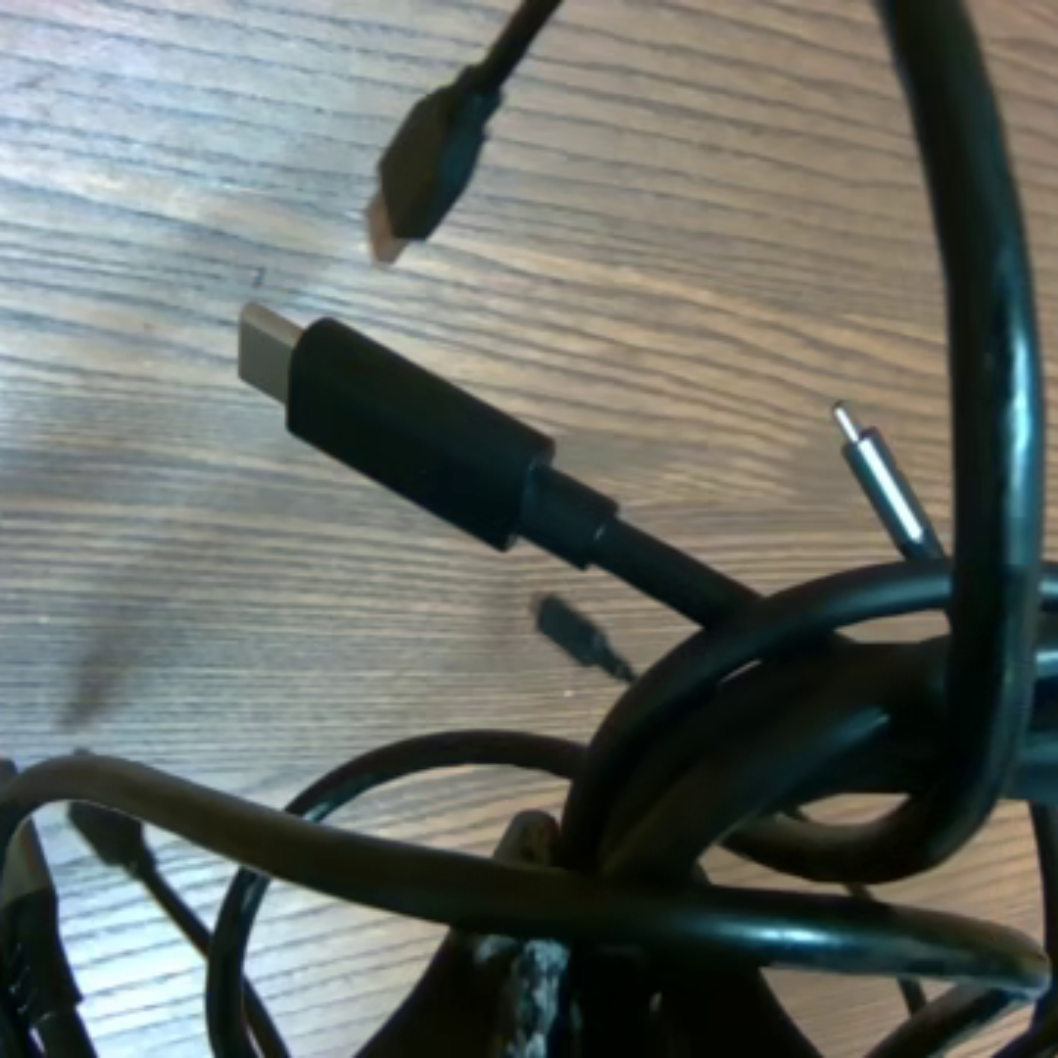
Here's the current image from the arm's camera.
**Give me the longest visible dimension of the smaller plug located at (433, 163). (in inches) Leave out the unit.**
2.4

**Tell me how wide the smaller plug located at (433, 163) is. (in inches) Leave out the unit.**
0.9

